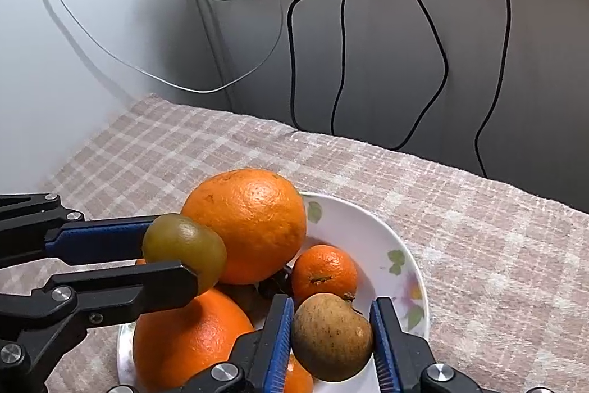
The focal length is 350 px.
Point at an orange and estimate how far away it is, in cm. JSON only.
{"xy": [252, 207], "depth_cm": 16.2}
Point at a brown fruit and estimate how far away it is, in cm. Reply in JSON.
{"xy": [330, 337], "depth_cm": 10.1}
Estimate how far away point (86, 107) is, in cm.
41.2
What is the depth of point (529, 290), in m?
0.189
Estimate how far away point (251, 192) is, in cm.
16.6
